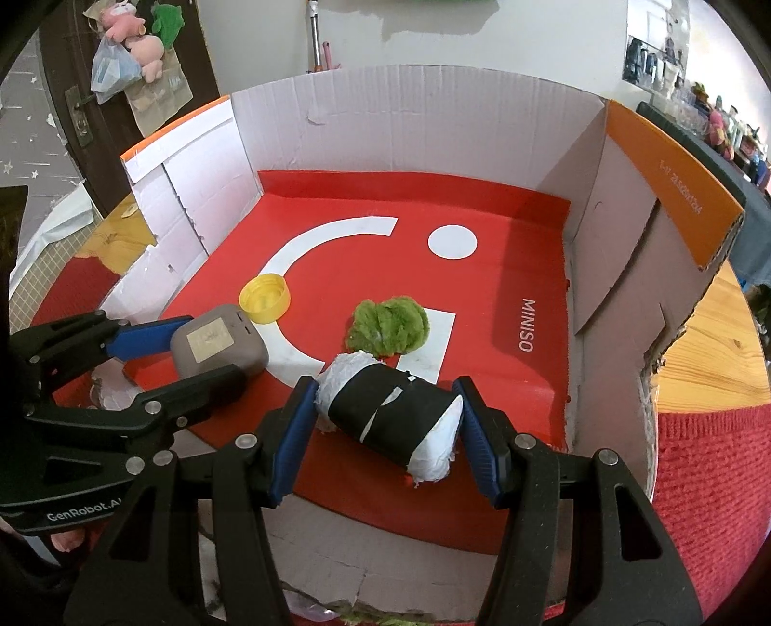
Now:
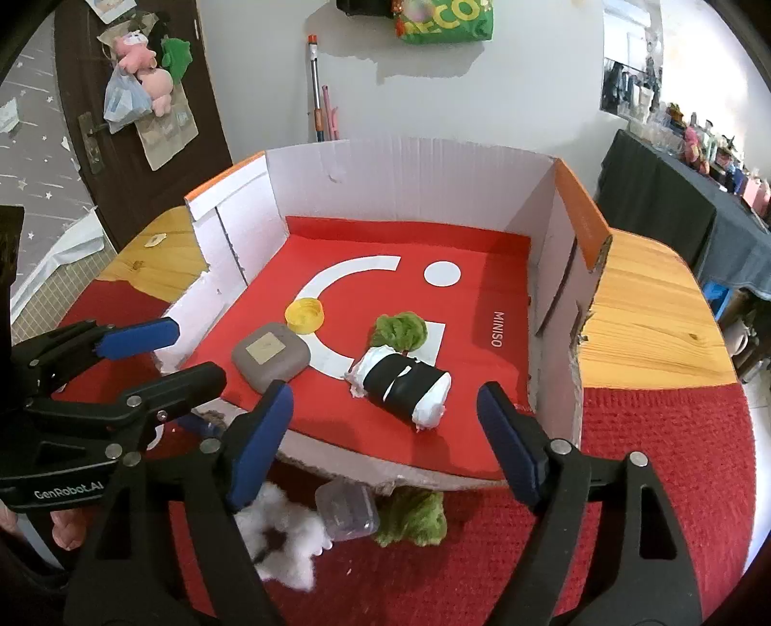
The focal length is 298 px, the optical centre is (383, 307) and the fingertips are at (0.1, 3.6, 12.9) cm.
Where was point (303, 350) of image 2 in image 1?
[256, 348]
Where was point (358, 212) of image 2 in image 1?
[345, 162]
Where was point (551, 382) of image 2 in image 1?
[600, 411]
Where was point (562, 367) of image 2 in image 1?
[621, 396]
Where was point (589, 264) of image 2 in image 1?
[697, 254]
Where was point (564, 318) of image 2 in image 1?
[630, 324]
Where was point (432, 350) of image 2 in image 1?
[436, 353]
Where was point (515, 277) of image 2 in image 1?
[549, 252]
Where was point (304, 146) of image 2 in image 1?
[276, 83]
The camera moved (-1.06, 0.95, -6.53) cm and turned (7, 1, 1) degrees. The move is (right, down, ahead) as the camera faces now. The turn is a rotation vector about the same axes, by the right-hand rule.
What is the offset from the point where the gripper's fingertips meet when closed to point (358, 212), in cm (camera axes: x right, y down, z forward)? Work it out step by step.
Match in image 1: (345, 162)
Lens distortion: too large to triangulate
Depth by eye: about 28.5 cm
Right of the camera: about -2.4 cm
Down from the camera: about -9.4 cm
Offset = (right, down, depth) - fingertips = (-2.4, -9.4, 28.5) - (0.1, 3.6, 12.9) = (-2.5, -13.0, 15.6) cm
Would the fingertips close on that exact spot? no
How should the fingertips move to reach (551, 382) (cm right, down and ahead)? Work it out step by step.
Match in image 1: (600, 411)
Lens distortion: too large to triangulate
Depth by eye: about 15.1 cm
Right of the camera: about 9.9 cm
Down from the camera: about 4.4 cm
Offset = (right, down, depth) - fingertips = (9.9, 4.4, 15.1) - (0.1, 3.6, 12.9) = (9.8, 0.8, 2.2) cm
Would the fingertips close on that exact spot? no
